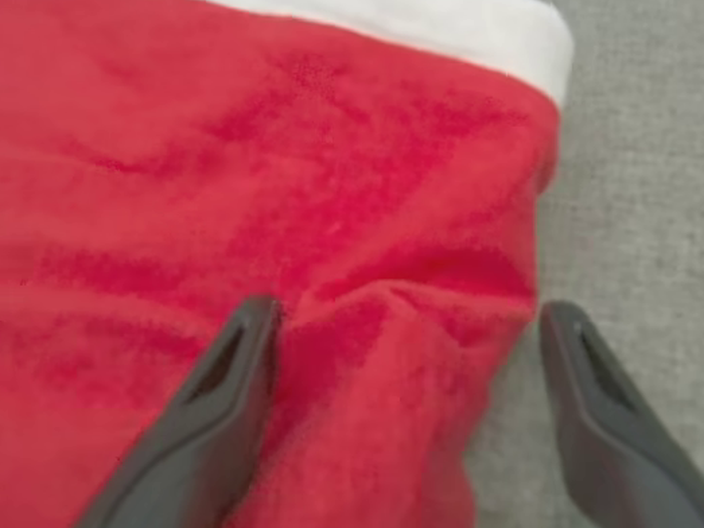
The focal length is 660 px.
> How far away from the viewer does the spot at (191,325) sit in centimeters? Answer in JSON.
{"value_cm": 10.5}
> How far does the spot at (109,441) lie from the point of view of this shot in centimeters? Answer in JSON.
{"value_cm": 9.6}
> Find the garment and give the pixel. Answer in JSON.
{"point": [6, 275]}
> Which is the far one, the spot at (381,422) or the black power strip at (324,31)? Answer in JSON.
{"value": null}
